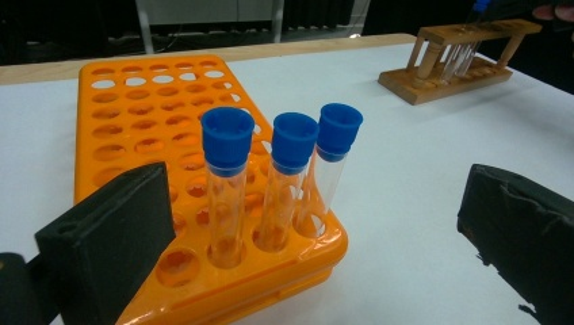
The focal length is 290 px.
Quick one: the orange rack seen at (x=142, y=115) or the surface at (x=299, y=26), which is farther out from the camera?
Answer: the surface at (x=299, y=26)
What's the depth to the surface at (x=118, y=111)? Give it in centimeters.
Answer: 21.4 centimeters
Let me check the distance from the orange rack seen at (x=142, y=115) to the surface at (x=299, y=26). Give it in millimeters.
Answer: 2491 millimeters
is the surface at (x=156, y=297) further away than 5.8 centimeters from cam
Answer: yep
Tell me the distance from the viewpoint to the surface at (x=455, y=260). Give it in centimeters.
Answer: 20.8 centimeters
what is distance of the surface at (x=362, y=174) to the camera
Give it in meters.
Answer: 0.266 meters
